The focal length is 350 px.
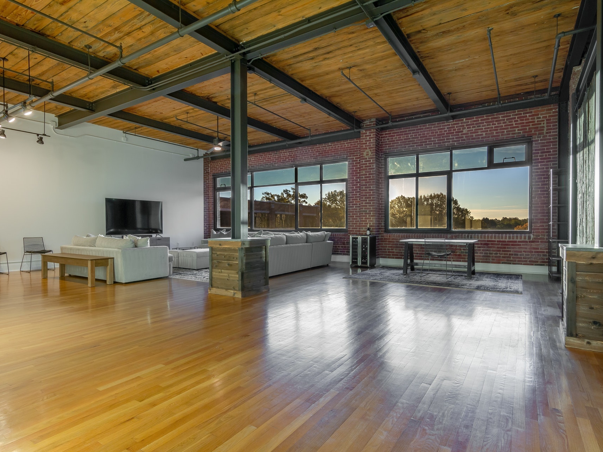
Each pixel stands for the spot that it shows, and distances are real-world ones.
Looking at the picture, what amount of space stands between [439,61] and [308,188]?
5624 mm

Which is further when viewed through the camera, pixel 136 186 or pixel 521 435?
pixel 136 186

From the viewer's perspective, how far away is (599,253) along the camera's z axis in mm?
3027

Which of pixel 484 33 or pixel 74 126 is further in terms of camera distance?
pixel 74 126

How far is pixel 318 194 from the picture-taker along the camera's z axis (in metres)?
10.7

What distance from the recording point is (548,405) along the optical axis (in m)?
2.15

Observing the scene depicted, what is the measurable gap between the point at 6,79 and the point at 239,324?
676 centimetres

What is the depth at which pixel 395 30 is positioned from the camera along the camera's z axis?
4.82 m

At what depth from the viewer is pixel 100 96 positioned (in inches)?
297

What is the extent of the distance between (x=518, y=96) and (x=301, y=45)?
5.08 m

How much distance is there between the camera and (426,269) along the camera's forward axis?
7993 millimetres

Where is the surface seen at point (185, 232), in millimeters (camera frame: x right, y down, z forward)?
(-4062, 227, 12229)

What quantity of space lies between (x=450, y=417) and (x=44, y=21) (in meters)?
6.45

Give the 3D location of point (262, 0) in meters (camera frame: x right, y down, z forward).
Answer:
(-0.47, -2.74, 4.27)

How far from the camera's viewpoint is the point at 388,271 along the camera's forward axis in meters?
7.89

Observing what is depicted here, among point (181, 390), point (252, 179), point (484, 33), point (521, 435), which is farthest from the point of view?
point (252, 179)

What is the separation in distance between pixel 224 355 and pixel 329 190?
7993 millimetres

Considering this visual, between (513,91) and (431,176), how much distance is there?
239 centimetres

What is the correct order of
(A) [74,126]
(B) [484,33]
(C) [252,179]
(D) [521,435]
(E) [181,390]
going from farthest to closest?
1. (C) [252,179]
2. (A) [74,126]
3. (B) [484,33]
4. (E) [181,390]
5. (D) [521,435]

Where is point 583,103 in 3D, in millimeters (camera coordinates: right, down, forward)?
(4195, -1831, 5298)

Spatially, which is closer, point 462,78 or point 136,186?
point 462,78

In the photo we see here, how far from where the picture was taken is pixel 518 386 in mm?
2394

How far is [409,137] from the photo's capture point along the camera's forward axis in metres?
8.94
